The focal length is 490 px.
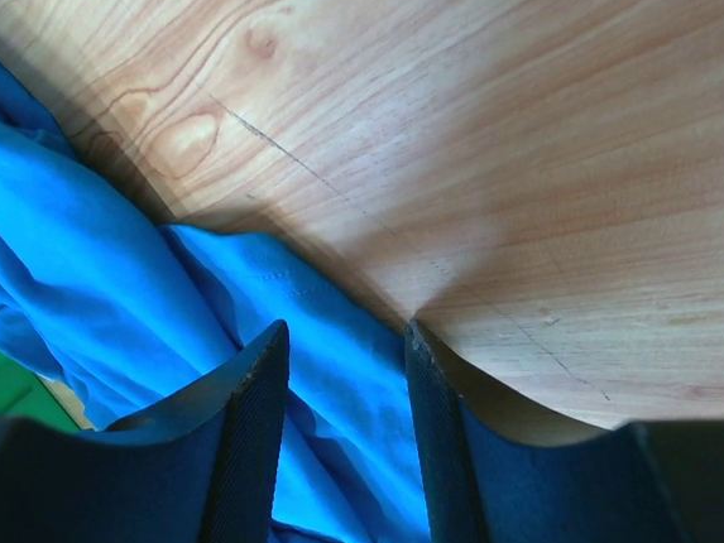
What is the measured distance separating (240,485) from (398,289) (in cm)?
7.2

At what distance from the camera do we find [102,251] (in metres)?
0.166

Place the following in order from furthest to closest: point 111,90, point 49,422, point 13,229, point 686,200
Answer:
point 49,422
point 13,229
point 111,90
point 686,200

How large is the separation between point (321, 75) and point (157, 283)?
0.101 meters

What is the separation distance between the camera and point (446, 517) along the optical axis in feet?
0.289

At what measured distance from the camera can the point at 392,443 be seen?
0.182 meters

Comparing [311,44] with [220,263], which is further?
[220,263]

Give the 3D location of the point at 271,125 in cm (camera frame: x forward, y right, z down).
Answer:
(12.8, -2.4, -3.8)

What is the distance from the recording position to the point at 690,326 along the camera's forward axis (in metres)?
0.102

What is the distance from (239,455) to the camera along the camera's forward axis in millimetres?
82

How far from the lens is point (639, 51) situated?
3.07 inches

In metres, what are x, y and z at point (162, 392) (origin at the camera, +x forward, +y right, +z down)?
(0.227, -0.093, 0.056)

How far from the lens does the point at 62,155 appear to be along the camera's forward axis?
161 millimetres

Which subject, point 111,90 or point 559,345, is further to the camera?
point 111,90

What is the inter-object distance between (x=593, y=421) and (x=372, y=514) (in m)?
0.133

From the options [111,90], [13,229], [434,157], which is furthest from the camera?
[13,229]

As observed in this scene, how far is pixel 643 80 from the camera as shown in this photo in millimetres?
80

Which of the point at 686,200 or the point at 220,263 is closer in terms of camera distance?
the point at 686,200

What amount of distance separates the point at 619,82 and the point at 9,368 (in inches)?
23.90

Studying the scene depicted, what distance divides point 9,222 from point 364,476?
0.569 ft

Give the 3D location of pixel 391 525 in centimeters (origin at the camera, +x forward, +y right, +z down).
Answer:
(22.7, 1.3, 11.8)

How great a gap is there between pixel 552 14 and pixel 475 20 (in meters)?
0.013

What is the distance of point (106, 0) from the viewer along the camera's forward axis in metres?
0.131
